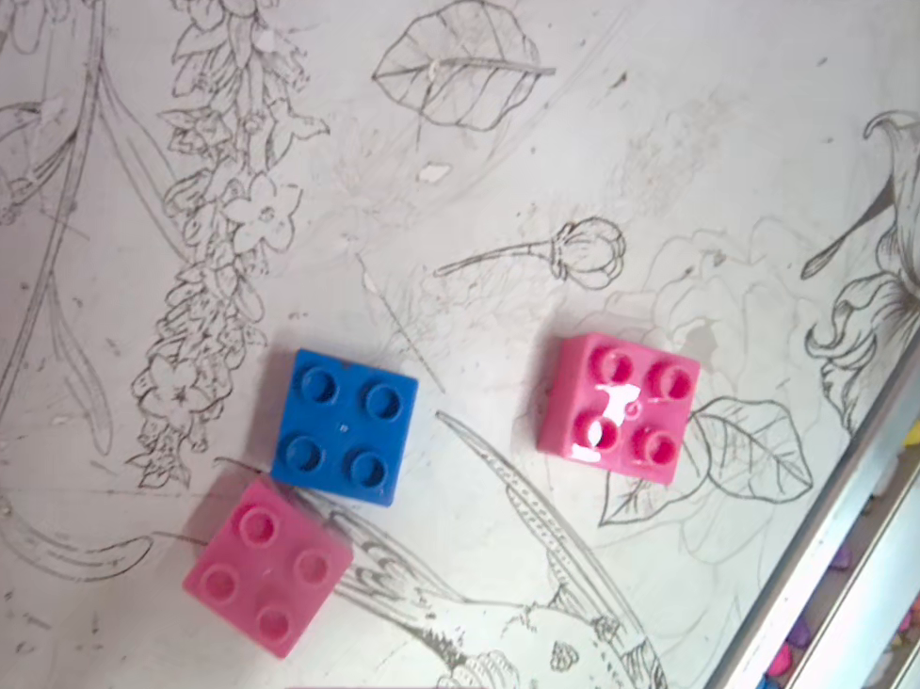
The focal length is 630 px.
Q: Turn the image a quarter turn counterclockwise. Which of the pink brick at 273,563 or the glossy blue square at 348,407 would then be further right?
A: the pink brick
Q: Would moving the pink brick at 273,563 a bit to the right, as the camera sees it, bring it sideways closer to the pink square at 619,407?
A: yes
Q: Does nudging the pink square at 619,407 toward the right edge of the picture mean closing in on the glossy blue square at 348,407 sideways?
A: no
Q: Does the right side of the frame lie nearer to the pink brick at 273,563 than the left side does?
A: no
